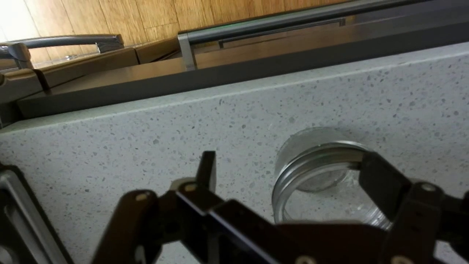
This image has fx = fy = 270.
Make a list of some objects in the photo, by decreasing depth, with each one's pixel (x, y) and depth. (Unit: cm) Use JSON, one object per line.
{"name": "black gas stove", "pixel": [27, 235], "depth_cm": 25.3}
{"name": "clear glass jar", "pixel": [317, 171], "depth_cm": 17.4}

